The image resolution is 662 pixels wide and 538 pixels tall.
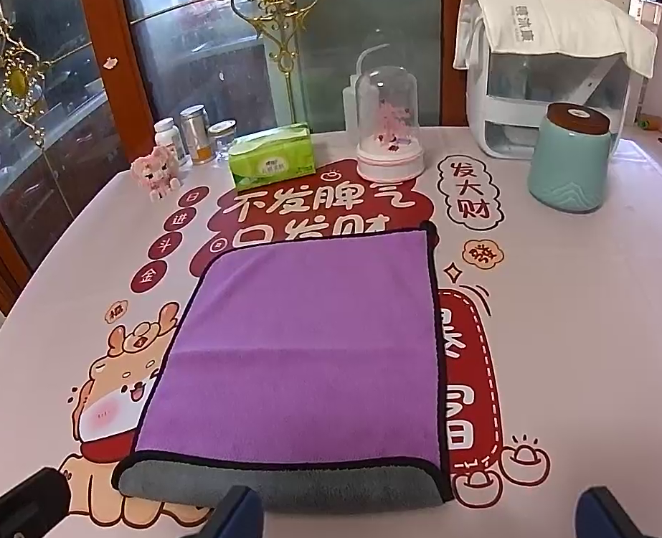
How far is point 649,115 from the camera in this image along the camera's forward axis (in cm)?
262.3

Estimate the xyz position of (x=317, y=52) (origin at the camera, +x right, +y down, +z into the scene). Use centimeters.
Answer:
(-4.5, -43.1, 79.5)

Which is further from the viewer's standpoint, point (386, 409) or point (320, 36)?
point (320, 36)

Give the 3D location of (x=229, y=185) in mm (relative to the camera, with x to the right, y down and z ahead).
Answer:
(-177, -148, 741)

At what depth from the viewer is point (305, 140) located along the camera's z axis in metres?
0.676

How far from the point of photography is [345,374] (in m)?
0.392

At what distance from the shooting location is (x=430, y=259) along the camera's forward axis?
497 mm

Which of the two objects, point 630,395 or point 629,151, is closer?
point 630,395

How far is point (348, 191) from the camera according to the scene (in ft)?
2.144

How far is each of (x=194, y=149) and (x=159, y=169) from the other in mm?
108

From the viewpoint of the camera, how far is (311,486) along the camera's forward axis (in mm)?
307

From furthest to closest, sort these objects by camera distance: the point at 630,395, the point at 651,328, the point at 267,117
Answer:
1. the point at 267,117
2. the point at 651,328
3. the point at 630,395

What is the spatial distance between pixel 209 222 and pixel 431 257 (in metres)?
0.344

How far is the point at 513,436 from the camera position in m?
0.318

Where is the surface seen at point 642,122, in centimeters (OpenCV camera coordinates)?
(228.9, -131.0, 267.4)

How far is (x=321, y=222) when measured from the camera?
0.600 m

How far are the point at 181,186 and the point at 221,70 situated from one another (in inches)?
10.16

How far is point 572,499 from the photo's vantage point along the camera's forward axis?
0.868 ft

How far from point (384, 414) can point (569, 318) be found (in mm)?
221

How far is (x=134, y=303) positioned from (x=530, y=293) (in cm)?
48.6

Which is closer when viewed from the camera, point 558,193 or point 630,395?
point 630,395

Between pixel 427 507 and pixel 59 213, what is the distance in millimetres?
1259

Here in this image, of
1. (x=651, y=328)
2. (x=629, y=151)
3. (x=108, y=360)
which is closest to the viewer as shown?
(x=651, y=328)
